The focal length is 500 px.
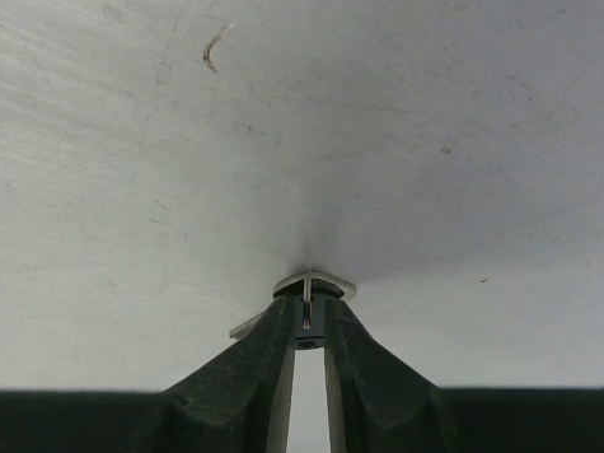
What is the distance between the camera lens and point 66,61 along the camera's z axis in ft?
0.31

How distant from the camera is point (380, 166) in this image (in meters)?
0.12

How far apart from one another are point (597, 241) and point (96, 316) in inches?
6.52

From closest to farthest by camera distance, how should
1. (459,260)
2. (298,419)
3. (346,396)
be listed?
(346,396) → (459,260) → (298,419)

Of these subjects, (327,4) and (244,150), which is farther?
(244,150)

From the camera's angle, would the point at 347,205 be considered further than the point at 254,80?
Yes

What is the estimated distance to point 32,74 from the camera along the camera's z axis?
0.314ft

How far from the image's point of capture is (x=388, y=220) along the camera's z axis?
0.450 ft

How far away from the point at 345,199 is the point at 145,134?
50mm

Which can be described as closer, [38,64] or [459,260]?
[38,64]

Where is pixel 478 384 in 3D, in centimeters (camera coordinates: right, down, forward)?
(9.2, 8.2, 25.4)

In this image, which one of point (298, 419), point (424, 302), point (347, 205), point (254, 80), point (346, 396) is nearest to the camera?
point (346, 396)

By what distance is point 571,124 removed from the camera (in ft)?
0.36

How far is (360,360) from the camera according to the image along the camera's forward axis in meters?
0.09

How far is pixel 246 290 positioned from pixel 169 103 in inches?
3.06

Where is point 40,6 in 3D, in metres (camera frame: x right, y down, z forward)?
(-0.044, -0.036, 0.085)

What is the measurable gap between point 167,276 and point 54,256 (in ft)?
0.10

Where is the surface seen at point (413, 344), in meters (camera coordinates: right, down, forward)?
(0.047, 0.049, 0.207)

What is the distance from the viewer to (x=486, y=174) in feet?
0.41

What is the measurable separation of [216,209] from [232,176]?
0.044 ft

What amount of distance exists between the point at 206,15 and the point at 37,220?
76mm

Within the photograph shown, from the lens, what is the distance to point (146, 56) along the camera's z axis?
93 mm

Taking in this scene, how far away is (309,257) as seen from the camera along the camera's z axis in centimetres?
15.0
